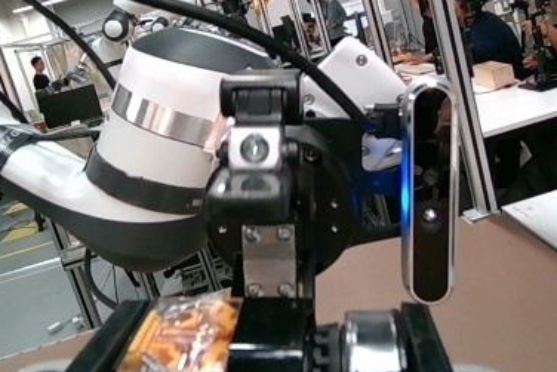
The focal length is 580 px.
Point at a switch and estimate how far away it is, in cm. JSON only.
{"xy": [194, 369], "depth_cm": 12.0}
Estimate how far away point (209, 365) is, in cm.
12.1
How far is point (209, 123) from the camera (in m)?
0.329
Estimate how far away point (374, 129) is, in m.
0.234
